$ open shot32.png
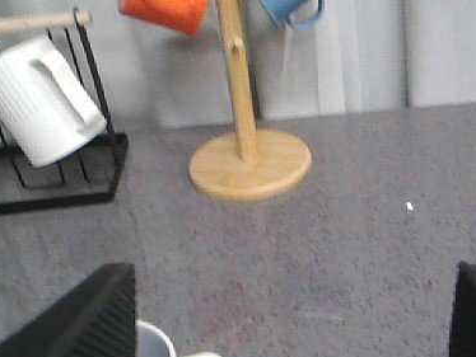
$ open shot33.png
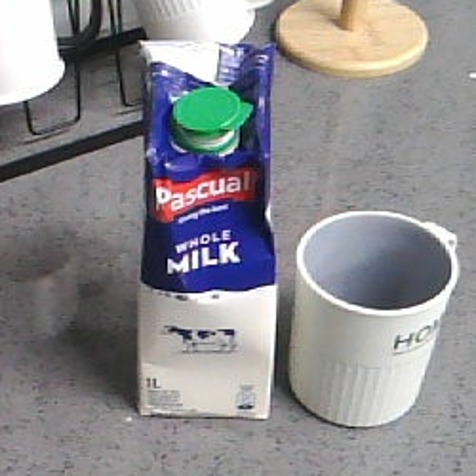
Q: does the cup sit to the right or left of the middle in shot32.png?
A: left
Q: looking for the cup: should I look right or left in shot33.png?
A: right
